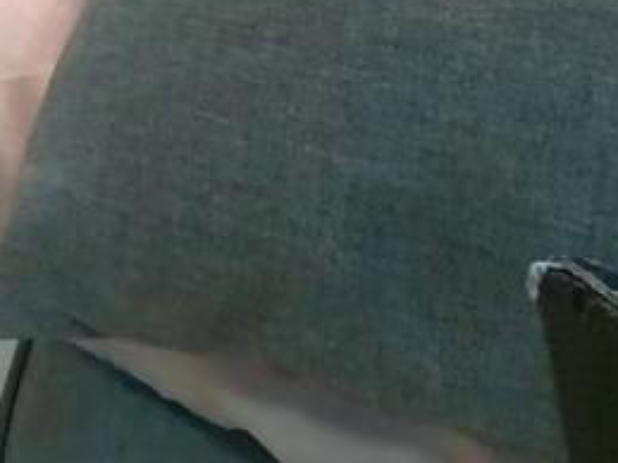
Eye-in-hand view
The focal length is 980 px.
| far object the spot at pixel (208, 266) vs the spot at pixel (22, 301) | the spot at pixel (22, 301) |
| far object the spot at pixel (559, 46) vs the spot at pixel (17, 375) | the spot at pixel (17, 375) |
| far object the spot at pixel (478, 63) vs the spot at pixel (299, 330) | the spot at pixel (299, 330) |
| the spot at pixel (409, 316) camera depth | 211 millimetres |
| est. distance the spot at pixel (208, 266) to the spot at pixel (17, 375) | 199 millimetres |
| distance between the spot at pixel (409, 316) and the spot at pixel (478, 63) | 56 millimetres |
